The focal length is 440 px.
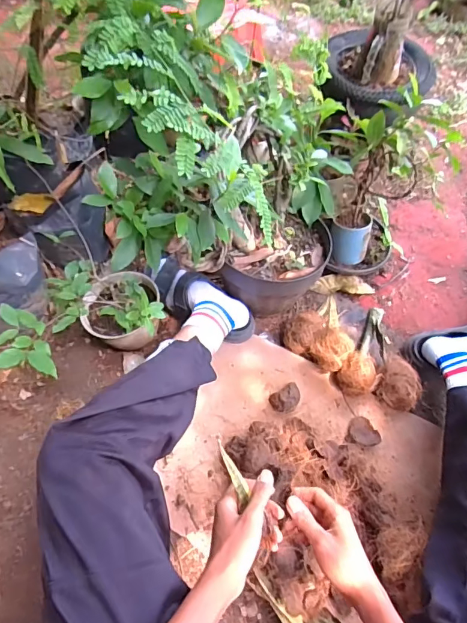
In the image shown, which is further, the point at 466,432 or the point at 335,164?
the point at 335,164

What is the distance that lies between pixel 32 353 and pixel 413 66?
1062 millimetres

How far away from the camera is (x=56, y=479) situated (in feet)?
1.504

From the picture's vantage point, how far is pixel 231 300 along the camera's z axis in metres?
0.869

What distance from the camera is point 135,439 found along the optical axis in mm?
533

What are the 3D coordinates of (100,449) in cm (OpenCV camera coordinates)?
(-14.7, 15.2, 48.6)

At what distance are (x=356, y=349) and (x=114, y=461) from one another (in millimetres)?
556

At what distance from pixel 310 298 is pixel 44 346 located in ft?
1.867

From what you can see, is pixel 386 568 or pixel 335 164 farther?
pixel 335 164

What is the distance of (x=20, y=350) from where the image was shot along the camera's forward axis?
1.980 ft

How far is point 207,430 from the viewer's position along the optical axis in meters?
0.825

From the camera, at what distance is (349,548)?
1.669 ft

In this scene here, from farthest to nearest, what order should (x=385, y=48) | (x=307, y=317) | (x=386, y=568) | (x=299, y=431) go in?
(x=385, y=48), (x=307, y=317), (x=299, y=431), (x=386, y=568)

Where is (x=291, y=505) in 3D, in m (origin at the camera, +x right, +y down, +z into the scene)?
(0.072, 0.240, 0.545)

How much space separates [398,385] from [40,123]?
85.4 centimetres

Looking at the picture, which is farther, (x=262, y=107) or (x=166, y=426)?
(x=262, y=107)

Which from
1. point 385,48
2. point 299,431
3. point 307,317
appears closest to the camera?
point 299,431

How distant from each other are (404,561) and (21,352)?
2.088 feet

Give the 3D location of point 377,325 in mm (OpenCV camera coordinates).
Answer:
(309, 29, 942)

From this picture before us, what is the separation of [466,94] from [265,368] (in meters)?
1.215

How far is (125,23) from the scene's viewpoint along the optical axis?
416 mm

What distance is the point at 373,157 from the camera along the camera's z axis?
0.888 metres

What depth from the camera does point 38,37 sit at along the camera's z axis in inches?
28.50
